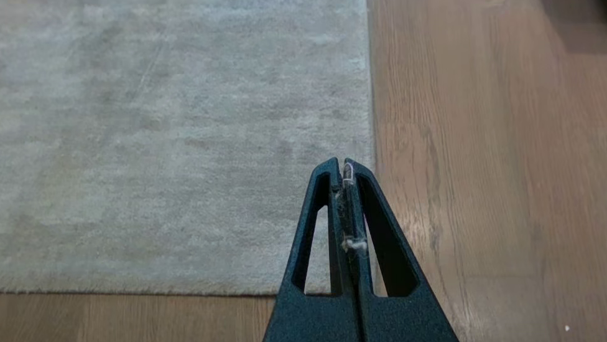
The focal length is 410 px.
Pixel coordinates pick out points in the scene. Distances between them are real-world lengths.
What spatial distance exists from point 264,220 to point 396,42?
1.622 feet

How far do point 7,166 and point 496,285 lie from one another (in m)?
0.920

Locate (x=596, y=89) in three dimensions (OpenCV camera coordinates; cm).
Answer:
(61.2, -17.0, 83.8)

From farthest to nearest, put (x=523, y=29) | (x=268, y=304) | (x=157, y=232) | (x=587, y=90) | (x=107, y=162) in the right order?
(x=523, y=29), (x=587, y=90), (x=107, y=162), (x=157, y=232), (x=268, y=304)

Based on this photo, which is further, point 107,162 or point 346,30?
point 346,30

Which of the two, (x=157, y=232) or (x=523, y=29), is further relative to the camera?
(x=523, y=29)

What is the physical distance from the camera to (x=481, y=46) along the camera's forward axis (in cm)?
88.9

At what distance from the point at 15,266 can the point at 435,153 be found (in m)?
0.785

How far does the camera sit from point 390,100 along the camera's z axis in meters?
0.829

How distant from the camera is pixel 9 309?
668 millimetres

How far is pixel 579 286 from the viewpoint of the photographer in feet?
2.167

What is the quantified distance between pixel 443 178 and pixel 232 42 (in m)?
0.528

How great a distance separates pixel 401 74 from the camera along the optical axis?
2.814 ft

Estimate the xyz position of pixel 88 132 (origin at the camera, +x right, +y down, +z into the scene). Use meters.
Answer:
(-0.423, -0.075, 0.794)

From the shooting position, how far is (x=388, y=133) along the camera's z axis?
2.614 feet

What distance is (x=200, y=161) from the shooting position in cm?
76.8

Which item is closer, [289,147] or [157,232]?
[157,232]

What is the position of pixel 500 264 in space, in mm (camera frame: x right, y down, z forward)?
(341, 163, 681)

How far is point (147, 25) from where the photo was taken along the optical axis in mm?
913

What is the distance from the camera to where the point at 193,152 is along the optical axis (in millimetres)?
776

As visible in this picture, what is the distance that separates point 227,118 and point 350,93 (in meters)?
0.253

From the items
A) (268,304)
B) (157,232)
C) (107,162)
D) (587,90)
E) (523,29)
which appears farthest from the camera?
(523,29)

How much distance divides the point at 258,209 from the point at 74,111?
436 mm
